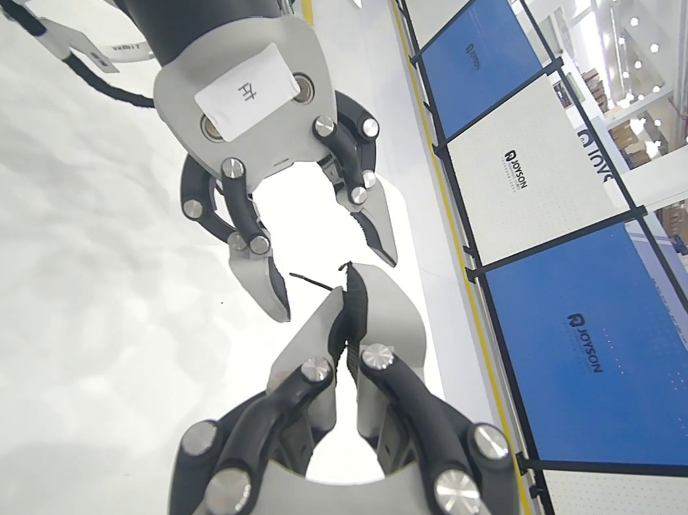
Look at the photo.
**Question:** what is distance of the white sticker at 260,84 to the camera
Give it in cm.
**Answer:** 11.8 centimetres

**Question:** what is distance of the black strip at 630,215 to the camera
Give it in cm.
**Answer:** 186.9 centimetres

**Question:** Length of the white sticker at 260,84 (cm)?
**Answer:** 3.8 centimetres

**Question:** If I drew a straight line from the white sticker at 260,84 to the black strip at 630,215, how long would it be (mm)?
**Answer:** 2530 millimetres

